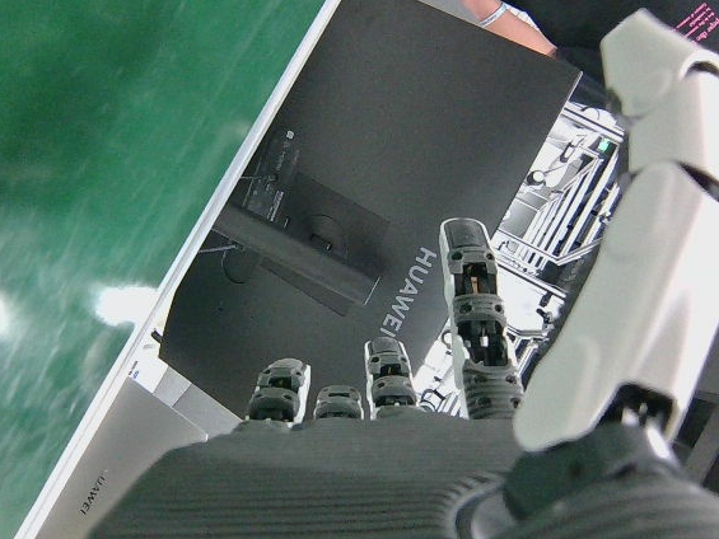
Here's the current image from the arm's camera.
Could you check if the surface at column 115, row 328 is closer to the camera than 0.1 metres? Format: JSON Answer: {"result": false}
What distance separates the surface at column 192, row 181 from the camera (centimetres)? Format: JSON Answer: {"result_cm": 24.4}
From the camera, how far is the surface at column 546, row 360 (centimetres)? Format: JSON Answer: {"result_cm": 8.1}
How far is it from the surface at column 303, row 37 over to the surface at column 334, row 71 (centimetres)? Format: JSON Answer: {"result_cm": 37.1}
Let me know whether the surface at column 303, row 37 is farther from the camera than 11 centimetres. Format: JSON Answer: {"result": true}
